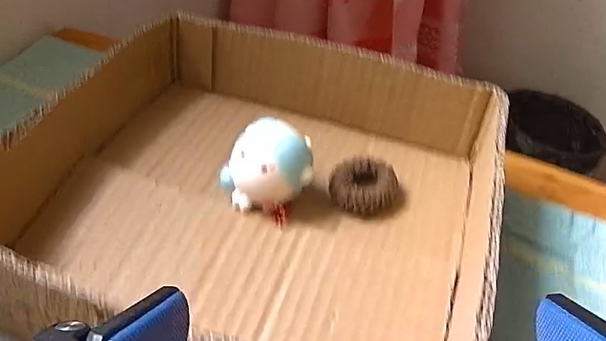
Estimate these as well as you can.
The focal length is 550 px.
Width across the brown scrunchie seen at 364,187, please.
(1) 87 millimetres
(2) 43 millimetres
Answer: 2
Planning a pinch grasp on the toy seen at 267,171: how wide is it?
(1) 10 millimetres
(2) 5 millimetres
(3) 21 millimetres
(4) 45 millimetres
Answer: 4
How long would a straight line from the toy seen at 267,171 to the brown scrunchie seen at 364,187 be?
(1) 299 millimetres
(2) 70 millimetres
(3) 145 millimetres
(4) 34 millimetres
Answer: 2
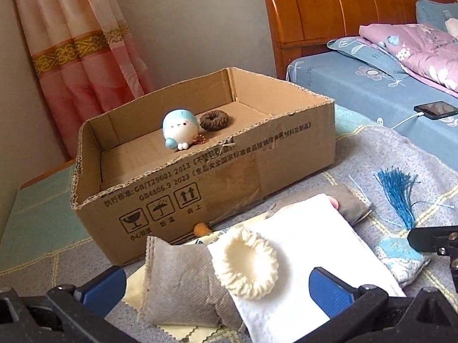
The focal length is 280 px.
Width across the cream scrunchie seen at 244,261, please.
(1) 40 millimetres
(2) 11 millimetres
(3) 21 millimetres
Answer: 1
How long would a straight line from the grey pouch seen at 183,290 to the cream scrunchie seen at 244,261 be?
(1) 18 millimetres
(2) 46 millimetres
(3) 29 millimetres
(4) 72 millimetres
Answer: 2
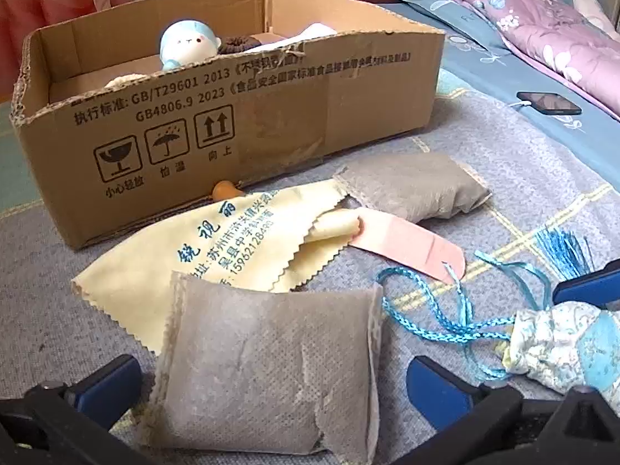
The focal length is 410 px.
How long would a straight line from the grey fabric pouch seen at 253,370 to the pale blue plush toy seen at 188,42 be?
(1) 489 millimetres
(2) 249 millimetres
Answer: 2
